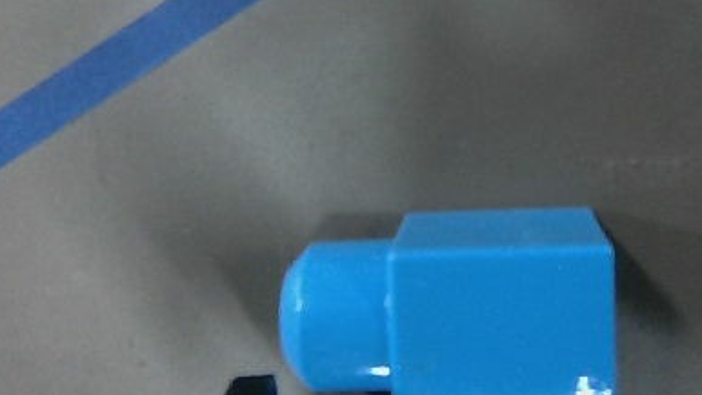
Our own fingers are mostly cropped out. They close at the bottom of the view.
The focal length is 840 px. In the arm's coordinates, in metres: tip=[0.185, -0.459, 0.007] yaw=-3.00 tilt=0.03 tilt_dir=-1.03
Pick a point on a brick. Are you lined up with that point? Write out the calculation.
Brick: at (462, 379)
Going straight down, the gripper lands at: (541, 390)
Offset right in the image ≈ -0.014 m
Offset up in the image ≈ 0.010 m
Image right, in the arm's axes = (cos(yaw), sin(yaw)) = (cos(-3.00), sin(-3.00)) = (-0.990, -0.141)
Image up, in the arm's axes = (-sin(yaw), cos(yaw)) = (0.141, -0.990)
Move = offset right × image right + offset up × image up = -0.014 × (-0.990, -0.141) + 0.010 × (0.141, -0.990) = (0.015, -0.008) m
Goal = tip + move = (0.185, -0.459) + (0.015, -0.008) = (0.200, -0.467) m
Distance to move = √(0.015² + (-0.008)²) = 0.017 m
Lined up (within 0.02 m)? 0.017 < 0.02, so yes
